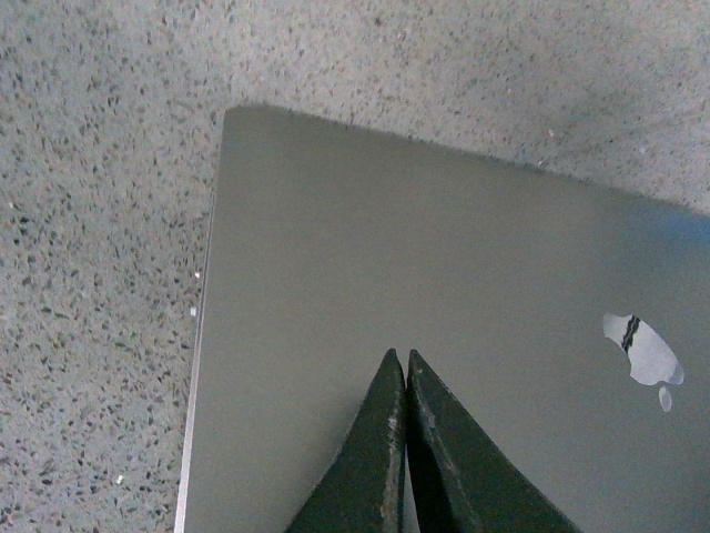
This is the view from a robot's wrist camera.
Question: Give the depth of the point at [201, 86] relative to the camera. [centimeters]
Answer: 17.3 cm.

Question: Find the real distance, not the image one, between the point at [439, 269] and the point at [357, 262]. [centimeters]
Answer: 3.9 cm.

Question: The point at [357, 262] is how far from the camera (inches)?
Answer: 7.0 in.

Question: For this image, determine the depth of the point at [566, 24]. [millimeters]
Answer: 254 mm.

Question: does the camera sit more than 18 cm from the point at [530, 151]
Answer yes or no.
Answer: Yes.

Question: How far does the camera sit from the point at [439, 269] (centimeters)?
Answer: 19.4 cm.

